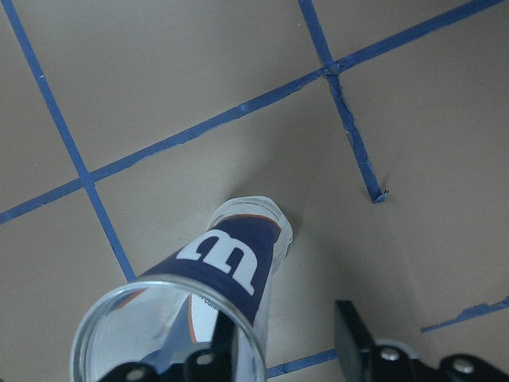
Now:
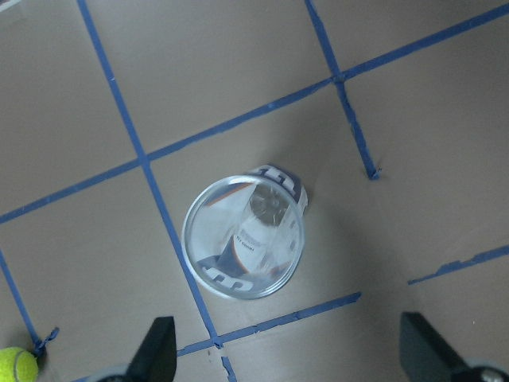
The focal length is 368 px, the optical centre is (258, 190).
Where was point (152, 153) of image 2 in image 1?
[96, 171]
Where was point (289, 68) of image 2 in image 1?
[266, 59]
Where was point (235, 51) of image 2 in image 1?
[195, 36]
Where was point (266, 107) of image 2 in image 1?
[238, 109]
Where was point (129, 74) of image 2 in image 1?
[61, 70]
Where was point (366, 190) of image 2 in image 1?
[368, 216]
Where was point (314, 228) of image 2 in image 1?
[303, 264]
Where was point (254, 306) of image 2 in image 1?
hidden
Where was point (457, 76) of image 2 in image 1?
[489, 65]
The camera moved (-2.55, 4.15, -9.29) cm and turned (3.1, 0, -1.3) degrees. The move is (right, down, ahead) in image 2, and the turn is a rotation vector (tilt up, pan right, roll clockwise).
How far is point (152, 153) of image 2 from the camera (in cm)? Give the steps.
Same point in image 1: (96, 171)
Lens distortion: small
With the camera's turn undone = (96, 171) rotated by (-3.1, 0, 1.3) degrees = (97, 187)
Shift in x = 97 - 152 = -55 px
Pixels from centre = 97 - 258 = -161 px
Depth = (focal length * move right - pixels from centre * move ahead) / shift = (368 * (-2.55) - (-161) * (-9.29)) / (-55) = (-938.4 - 1495.69) / (-55) = -2434.09 / (-55) = 44.3 cm
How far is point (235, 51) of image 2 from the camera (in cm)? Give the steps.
Same point in image 1: (195, 36)
Lens distortion: small
With the camera's turn undone = (195, 36) rotated by (-3.1, 0, 1.3) degrees = (200, 58)
Shift in x = 200 - 235 = -35 px
Pixels from centre = 200 - 258 = -58 px
Depth = (focal length * move right - pixels from centre * move ahead) / shift = (368 * (-2.55) - (-58) * (-9.29)) / (-35) = (-938.4 - 538.82) / (-35) = -1477.22 / (-35) = 42.2 cm
